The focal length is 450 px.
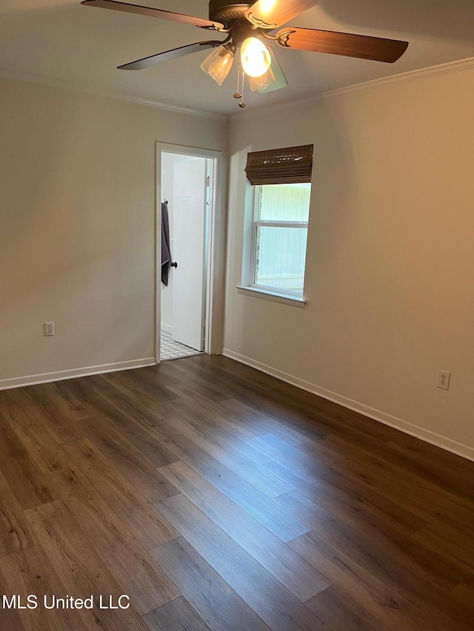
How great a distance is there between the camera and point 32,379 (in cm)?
374

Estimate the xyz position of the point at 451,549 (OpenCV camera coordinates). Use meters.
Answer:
(0.96, 1.05, 2.03)

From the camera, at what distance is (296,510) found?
88.7 inches

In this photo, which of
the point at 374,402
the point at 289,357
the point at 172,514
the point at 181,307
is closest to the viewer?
the point at 172,514

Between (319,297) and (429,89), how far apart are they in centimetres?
160

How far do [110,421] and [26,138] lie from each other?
2.18 m

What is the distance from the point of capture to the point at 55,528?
2043mm

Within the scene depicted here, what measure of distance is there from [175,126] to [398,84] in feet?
6.48

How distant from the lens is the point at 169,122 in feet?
13.3

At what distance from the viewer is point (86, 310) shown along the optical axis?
3902 mm

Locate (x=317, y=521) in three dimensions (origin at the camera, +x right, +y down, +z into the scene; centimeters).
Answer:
(38, 99, 217)

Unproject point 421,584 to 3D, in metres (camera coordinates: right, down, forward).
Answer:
(0.74, 1.08, 1.82)

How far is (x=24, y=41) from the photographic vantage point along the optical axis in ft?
8.61

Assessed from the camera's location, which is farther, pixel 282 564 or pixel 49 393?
pixel 49 393

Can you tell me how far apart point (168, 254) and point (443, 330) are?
3.27 meters

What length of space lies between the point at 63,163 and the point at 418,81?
2.62m

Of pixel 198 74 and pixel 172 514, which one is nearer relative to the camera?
pixel 172 514

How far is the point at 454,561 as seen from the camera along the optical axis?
77.2 inches

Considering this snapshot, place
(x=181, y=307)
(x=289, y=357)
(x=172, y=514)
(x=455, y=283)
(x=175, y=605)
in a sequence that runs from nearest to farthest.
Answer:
(x=175, y=605) < (x=172, y=514) < (x=455, y=283) < (x=289, y=357) < (x=181, y=307)

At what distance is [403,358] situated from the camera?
314 cm

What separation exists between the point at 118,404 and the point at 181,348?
1.62 metres

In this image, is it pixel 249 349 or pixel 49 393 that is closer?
pixel 49 393

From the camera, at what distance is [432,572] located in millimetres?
1891
